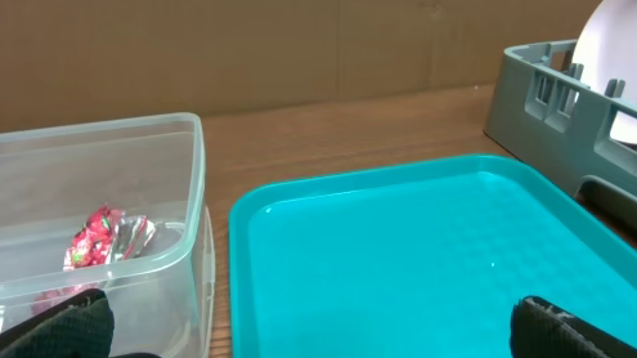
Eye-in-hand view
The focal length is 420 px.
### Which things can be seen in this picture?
Clear bin, wrapped candy, turquoise tray, grey rack, white plate, gripper fingers

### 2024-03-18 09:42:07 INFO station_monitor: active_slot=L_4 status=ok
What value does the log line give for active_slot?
The log line gives active_slot as L_4.

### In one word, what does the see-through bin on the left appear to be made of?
Plastic

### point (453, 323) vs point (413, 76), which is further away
point (413, 76)

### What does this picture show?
A turquoise tray sits on a wooden surface between a clear bin holding red wrapped items and a grey rack with a white plate, with dark gripper tips at the lower edges.

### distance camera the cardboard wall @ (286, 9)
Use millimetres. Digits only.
545

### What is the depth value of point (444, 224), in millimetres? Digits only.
373

